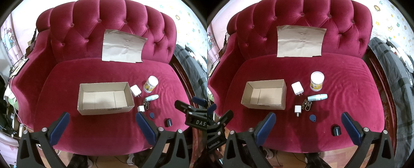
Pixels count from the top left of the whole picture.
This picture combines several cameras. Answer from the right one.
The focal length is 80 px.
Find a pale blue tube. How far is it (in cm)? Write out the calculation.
Location: (317, 97)
Endpoints: (307, 98), (327, 96)
Size in the image = sqrt((327 - 307)^2 + (98 - 96)^2) = 20 px
Physical size ≈ 8.7 cm
Depth = focal length * physical size / size in the image = 80 * 8.7 / 20 = 34.8 cm
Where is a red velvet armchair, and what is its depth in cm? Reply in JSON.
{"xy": [349, 90], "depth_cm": 38.0}
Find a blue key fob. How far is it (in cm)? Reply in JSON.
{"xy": [312, 118], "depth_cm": 31.2}
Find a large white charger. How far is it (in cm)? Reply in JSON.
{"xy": [297, 88], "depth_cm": 35.3}
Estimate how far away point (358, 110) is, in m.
0.331
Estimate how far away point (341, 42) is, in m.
0.458
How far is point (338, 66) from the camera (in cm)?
44.7
